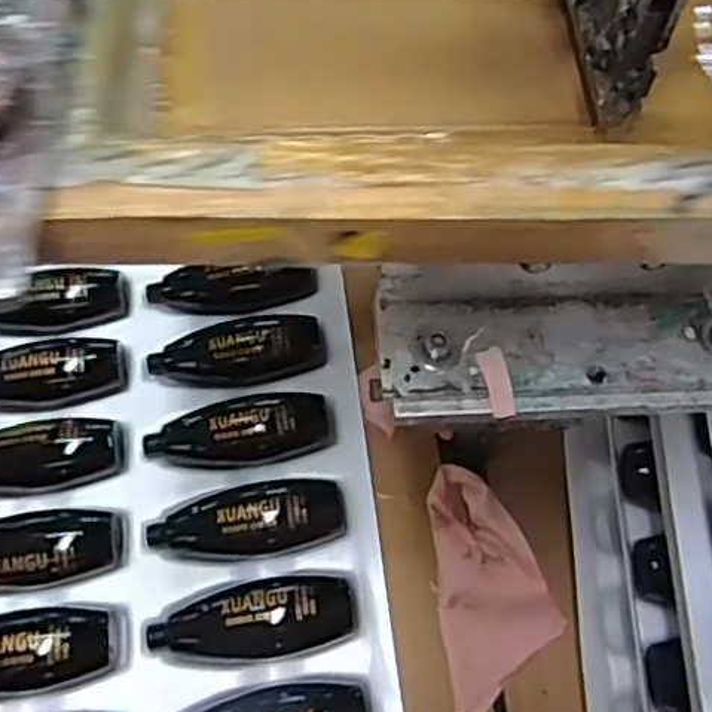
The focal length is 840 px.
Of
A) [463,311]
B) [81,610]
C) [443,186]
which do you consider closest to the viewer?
[443,186]

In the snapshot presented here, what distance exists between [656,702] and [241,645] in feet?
0.709

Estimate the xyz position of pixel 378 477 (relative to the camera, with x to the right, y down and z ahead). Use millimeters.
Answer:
(13, 69, 491)

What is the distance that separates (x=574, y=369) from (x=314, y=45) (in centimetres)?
13.9

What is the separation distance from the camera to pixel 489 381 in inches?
10.92

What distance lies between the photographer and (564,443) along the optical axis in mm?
470

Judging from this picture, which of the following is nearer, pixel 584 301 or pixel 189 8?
pixel 189 8

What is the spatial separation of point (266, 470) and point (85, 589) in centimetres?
11.1

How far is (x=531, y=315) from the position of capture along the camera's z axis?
0.289 m

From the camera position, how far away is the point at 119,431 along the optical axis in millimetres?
481

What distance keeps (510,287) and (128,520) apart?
0.893 feet

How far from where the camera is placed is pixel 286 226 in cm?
20.5

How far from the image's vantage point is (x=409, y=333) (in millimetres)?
285

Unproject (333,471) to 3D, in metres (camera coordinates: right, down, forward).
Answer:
(-0.012, 0.063, 0.471)

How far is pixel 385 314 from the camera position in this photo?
0.947ft

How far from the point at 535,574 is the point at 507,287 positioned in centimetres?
21.8

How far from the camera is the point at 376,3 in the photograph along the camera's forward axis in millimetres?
273

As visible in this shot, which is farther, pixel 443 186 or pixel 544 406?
pixel 544 406

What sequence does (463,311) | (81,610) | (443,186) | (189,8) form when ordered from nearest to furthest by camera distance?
1. (443,186)
2. (189,8)
3. (463,311)
4. (81,610)

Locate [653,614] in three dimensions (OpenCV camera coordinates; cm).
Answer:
(14.9, 12.8, 42.5)

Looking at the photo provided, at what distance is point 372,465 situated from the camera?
0.484 meters

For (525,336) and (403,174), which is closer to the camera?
(403,174)

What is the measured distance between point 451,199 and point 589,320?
0.106 m
